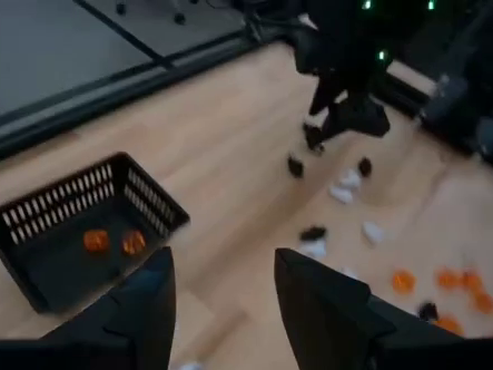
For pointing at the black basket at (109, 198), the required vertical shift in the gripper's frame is down.
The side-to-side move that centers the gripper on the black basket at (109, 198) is 11.2cm left.
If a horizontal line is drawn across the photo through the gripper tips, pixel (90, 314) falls below it.
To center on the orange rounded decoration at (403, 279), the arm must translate right.
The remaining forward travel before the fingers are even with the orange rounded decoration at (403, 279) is 26.3cm.
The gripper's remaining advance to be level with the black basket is 28.6cm.
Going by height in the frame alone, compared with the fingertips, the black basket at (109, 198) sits higher.
